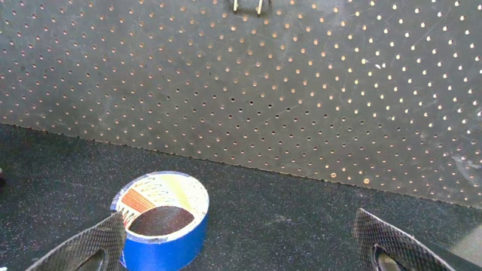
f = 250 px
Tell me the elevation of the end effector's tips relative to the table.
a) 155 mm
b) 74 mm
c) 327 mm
a

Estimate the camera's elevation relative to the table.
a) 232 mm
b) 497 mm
a

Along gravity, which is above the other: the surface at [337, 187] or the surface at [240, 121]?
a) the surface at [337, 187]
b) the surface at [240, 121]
b

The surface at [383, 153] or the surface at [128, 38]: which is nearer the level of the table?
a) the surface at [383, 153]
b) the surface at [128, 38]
a

